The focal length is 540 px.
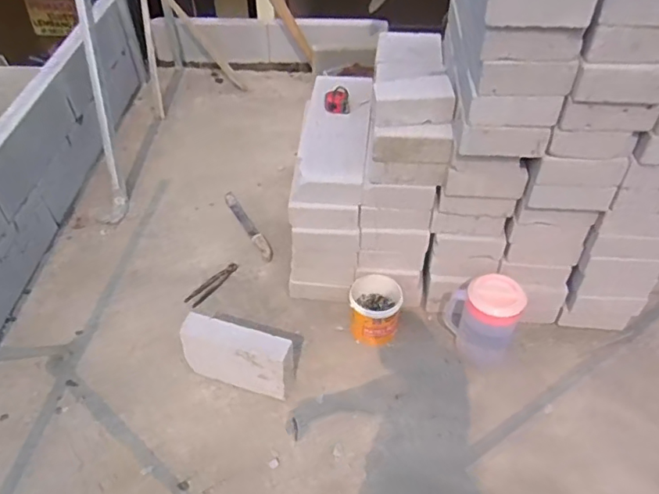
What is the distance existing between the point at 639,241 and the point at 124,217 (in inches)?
69.81

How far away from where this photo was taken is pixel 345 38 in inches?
107.90

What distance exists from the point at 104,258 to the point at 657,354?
1899 millimetres

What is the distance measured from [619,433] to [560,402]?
169 mm

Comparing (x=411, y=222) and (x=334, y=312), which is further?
(x=334, y=312)

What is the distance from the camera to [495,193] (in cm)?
146.8

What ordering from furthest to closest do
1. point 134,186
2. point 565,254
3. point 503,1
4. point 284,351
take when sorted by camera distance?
1. point 134,186
2. point 565,254
3. point 284,351
4. point 503,1

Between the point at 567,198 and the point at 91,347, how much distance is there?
145.7cm

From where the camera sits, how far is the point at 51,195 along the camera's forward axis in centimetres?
201.9

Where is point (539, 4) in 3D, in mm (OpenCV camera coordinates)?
(406, -465, 1094)

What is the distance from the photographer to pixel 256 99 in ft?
9.166

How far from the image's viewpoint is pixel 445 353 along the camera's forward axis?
167.9 centimetres

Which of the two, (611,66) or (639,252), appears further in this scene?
(639,252)

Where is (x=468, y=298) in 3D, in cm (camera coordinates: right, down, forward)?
(38.6, 14.6, 149.1)

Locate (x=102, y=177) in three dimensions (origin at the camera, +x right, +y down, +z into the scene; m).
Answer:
(-0.969, -0.289, 2.314)

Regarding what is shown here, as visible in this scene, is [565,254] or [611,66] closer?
[611,66]

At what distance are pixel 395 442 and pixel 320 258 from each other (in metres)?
0.590

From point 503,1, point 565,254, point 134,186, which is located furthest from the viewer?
point 134,186

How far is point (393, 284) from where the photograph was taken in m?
1.687

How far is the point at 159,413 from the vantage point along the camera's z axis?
147.6 centimetres

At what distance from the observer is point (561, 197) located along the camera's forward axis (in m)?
1.417

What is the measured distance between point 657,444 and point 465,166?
931 mm

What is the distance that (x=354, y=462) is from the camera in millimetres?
1386
